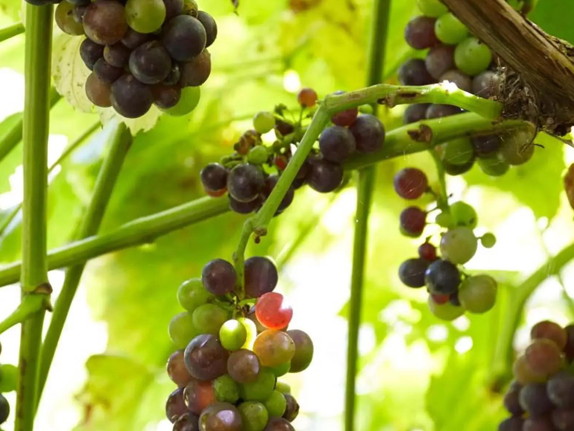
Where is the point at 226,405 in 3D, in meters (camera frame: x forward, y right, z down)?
(0.46, -0.03, 0.09)

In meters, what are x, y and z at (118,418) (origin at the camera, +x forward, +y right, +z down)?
(1.03, -0.18, 0.22)

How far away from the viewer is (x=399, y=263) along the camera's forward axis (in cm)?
117

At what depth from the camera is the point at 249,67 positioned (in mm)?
1020

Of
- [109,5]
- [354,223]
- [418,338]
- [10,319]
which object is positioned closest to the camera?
[109,5]

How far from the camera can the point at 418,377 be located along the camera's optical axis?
1.19m

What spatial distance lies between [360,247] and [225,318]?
30 centimetres

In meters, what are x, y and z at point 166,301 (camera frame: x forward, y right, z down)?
(0.99, -0.13, 0.09)

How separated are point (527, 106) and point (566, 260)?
45 centimetres

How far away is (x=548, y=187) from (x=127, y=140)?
16.7 inches

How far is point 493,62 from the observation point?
2.06ft

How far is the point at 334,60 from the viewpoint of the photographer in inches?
33.9

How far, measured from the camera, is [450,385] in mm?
1014

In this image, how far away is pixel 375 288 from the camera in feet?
3.78

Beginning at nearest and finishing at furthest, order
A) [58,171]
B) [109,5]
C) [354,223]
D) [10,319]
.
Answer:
[109,5]
[10,319]
[354,223]
[58,171]

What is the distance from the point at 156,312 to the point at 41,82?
1.62 ft

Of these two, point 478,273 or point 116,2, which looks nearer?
point 116,2

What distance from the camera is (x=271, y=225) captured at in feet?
3.01

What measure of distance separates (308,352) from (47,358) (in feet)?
0.88

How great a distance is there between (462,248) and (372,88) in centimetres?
19

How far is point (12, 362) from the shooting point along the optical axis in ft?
3.32

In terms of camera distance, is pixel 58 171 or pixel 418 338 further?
pixel 418 338

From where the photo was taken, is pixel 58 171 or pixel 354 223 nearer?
pixel 354 223
